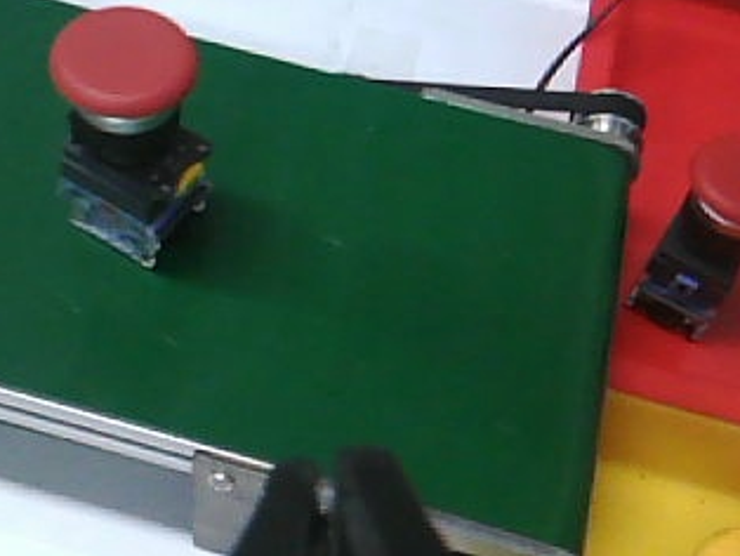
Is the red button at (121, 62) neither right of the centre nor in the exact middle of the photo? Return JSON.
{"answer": "yes"}

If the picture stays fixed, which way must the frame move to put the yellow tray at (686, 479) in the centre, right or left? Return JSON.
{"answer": "right"}

